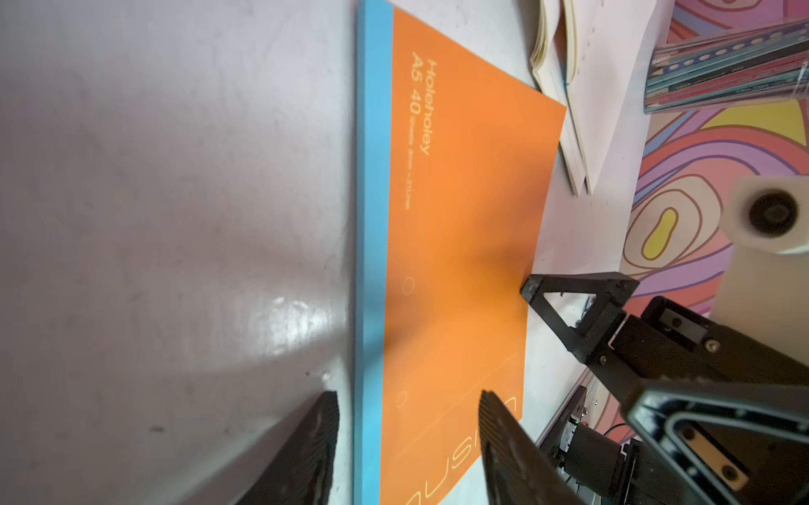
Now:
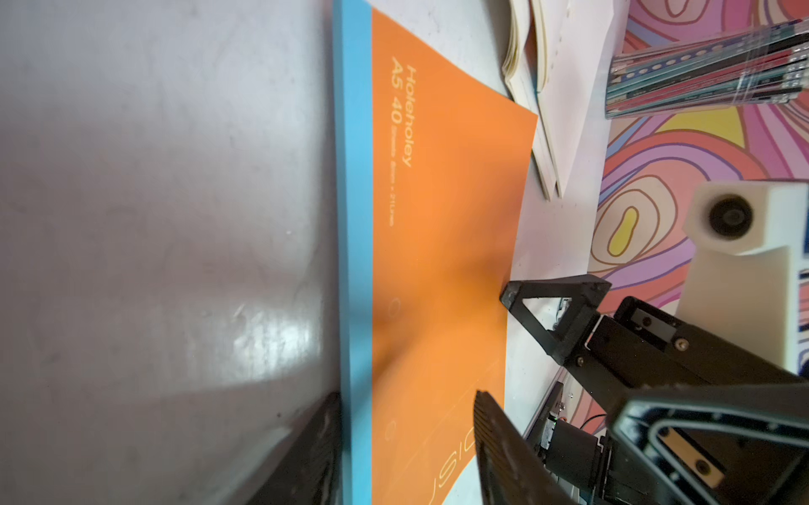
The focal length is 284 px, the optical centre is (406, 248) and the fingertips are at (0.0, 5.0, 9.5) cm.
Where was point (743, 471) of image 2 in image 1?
[770, 476]
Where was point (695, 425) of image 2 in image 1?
[716, 420]
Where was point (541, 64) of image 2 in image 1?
[571, 56]
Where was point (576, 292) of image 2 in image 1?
[600, 289]
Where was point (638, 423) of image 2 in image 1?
[655, 414]
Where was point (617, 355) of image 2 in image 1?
[642, 355]
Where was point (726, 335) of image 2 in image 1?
[761, 337]
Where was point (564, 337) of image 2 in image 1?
[587, 334]
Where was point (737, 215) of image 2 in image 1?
[781, 211]
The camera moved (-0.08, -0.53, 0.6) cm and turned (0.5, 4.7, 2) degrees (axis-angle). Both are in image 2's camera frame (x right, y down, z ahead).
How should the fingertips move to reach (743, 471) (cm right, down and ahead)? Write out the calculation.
Match in image 1: (770, 476)
Lens distortion: small
Corrected for the turn = (770, 476) rotated by (-0.5, -4.7, -2) degrees = (723, 447)
Parallax in y = 447 - 471 = -24 px
Pixels from centre = 447 - 248 = 199 px
Depth = (focal length * move down - pixels from centre * move ahead) / parallax = (284 * (-0.53) - 199 * 0.6) / (-24) = (-150.52 - 119.4) / (-24) = -269.92 / (-24) = 11.2 cm
Right of the camera ~ 13.3 cm
Down from the camera ~ 8.3 cm
Offset = (right, down, depth) - fingertips = (13.3, 8.3, 11.2) - (0.0, 5.0, 9.5) = (13.3, 3.3, 1.7) cm
Would the fingertips close on that exact spot? no
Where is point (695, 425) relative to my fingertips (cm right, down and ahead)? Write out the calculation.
Match in image 1: (716, 420)
Lens distortion: small
Corrected for the turn = (716, 420) rotated by (-0.5, -4.7, -2) degrees = (676, 400)
Parallax in y = 400 - 425 = -25 px
Pixels from centre = 400 - 248 = 152 px
Depth = (focal length * move down - pixels from centre * move ahead) / parallax = (284 * (-0.53) - 152 * 0.6) / (-25) = (-150.52 - 91.2) / (-25) = -241.72 / (-25) = 9.7 cm
Right of the camera ~ 9.9 cm
Down from the camera ~ 5.7 cm
Offset = (right, down, depth) - fingertips = (9.9, 5.7, 9.7) - (0.0, 5.0, 9.5) = (9.9, 0.7, 0.2) cm
Would the fingertips close on that exact spot? no
